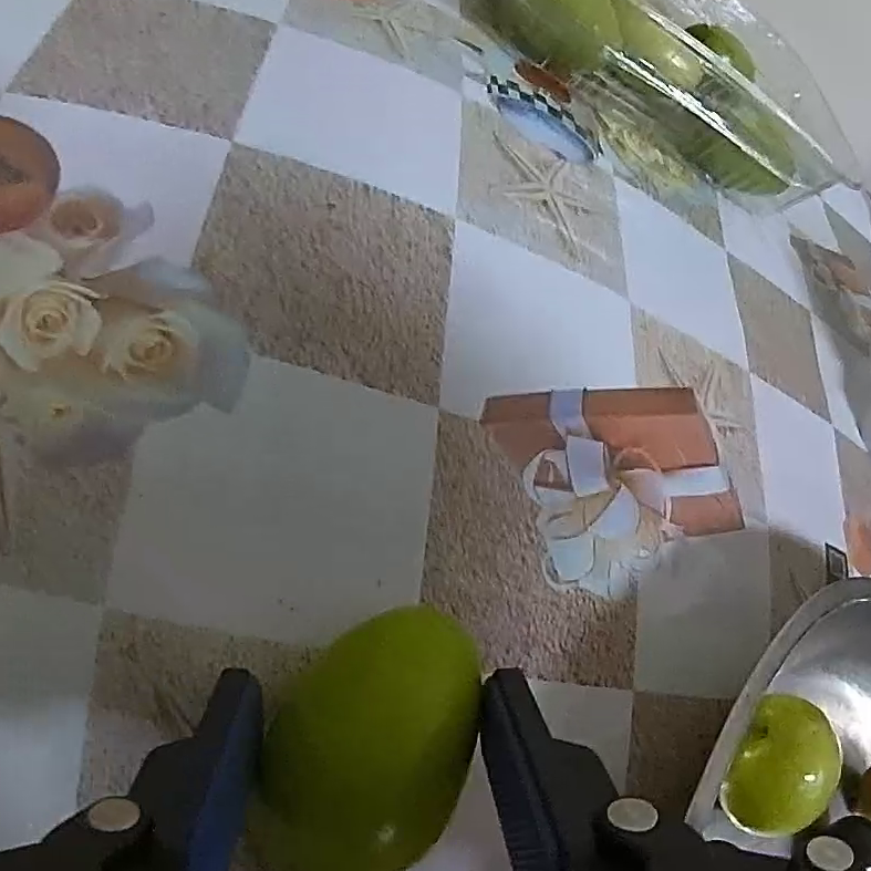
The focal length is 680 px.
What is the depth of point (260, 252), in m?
0.16
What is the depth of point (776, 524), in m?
0.21
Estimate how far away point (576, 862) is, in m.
0.07
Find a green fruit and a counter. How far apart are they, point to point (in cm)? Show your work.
Green fruit: at (369, 746), depth ≈ 10.8 cm
Counter: at (239, 348), depth ≈ 15.0 cm
Offset in the image plane ≈ 8.1 cm
Depth offset = 15.0 - 10.8 = 4.2 cm
Straight-line distance = sqrt(offset in the image plane^2 + depth offset^2) = sqrt(8.1^2 + 4.2^2) = 9.1 cm
